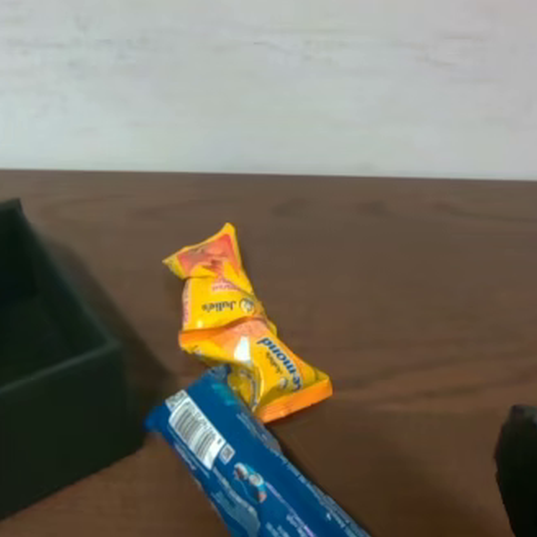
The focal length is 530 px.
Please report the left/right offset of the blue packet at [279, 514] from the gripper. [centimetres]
Right 1.7 centimetres
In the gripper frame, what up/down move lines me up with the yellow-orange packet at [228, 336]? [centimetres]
Down 10.6 centimetres
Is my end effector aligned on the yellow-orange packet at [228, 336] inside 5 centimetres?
No
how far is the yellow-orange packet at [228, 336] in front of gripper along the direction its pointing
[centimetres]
19.8 centimetres
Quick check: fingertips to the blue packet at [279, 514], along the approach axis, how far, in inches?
3.2 inches
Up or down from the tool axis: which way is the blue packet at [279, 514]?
Down
